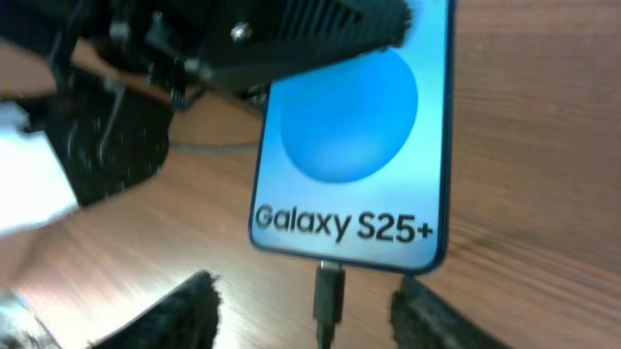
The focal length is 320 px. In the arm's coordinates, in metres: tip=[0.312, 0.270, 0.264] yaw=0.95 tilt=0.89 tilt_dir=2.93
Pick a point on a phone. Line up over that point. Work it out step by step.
Phone: at (350, 208)
Going straight down, the gripper lands at: (341, 290)
Offset right in the picture ≈ 0.010 m
Offset up in the picture ≈ 0.027 m
Picture right, in the arm's axes = (cos(yaw), sin(yaw)) = (cos(0.95), sin(0.95)) = (0.582, 0.813)
Picture up, in the arm's axes = (-sin(yaw), cos(yaw)) = (-0.813, 0.582)
Move = offset right × picture right + offset up × picture up = 0.010 × (0.582, 0.813) + 0.027 × (-0.813, 0.582) = (-0.016, 0.024) m
New position = tip + move = (0.312, 0.270) + (-0.016, 0.024) = (0.296, 0.294) m
Length of the move = √((-0.016)² + 0.024²) = 0.029 m
Lined up before the move (within 0.02 m)? 0.029 ≥ 0.02, so no
